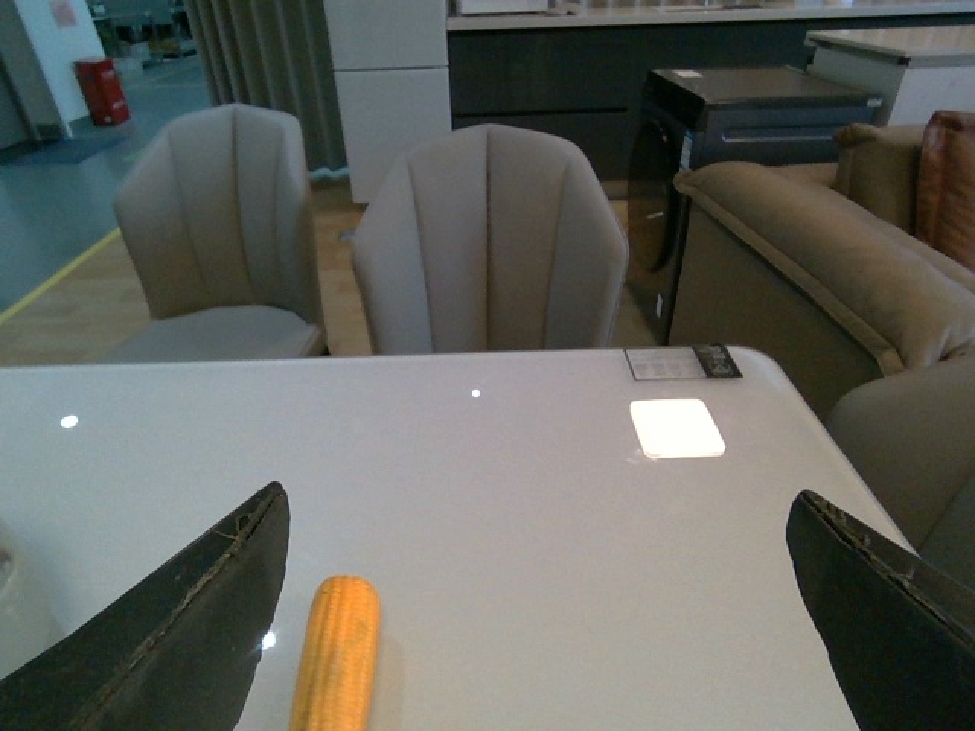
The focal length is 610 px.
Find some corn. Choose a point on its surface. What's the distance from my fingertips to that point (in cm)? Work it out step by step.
Where the fingertips would meet: at (535, 509), depth ≈ 10.0 cm
Corn: at (332, 692), depth ≈ 36.6 cm
Ahead = object depth − fingertip depth = 36.6 − 10.0 = 26.6 cm
Right of the fingertips ≈ -10.2 cm
Down from the fingertips ≈ 17.2 cm
Straight-line distance = √(ahead² + right² + down²) = √(26.6² + (-10.2)² + 17.2²) = 33.3 cm
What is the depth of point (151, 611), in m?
0.070
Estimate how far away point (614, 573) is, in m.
0.522
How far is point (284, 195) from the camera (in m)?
1.300
